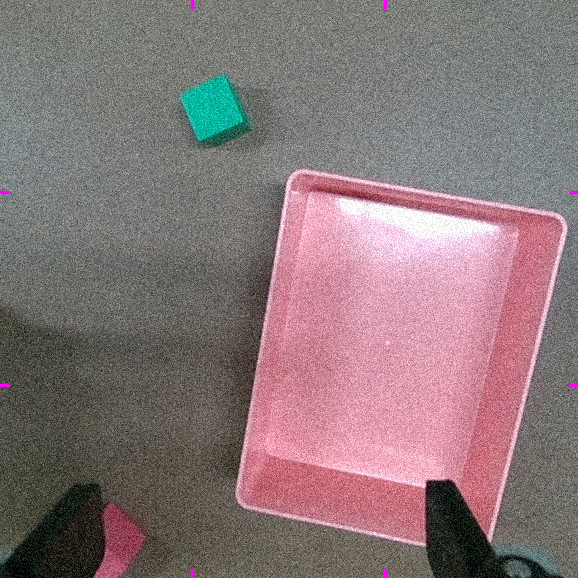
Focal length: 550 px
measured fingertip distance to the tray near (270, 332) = 14.3 in
